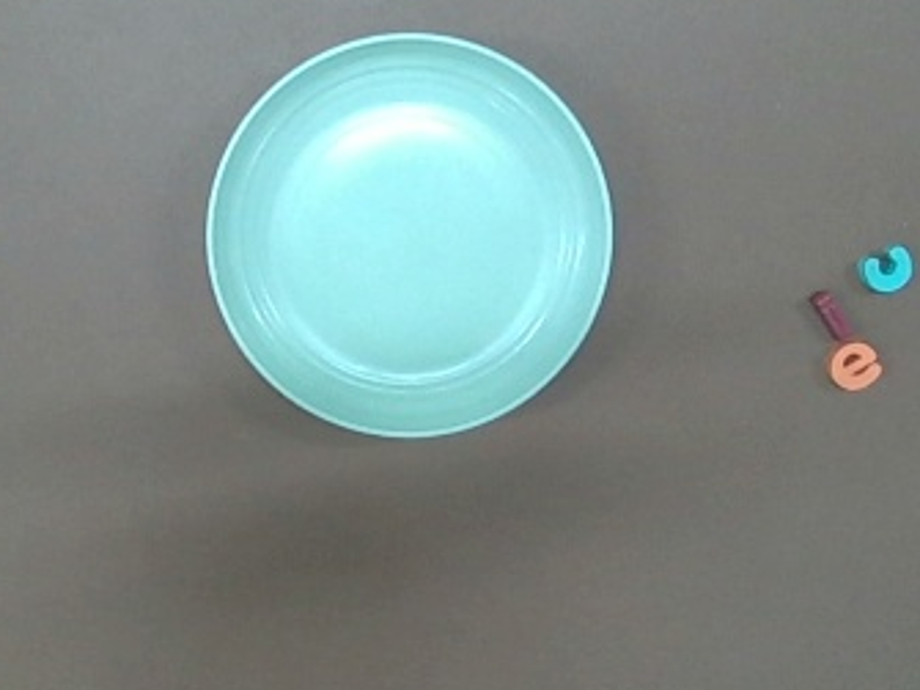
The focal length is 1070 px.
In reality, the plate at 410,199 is 19.6 centimeters wide.
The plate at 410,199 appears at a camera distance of 53.3 centimeters.
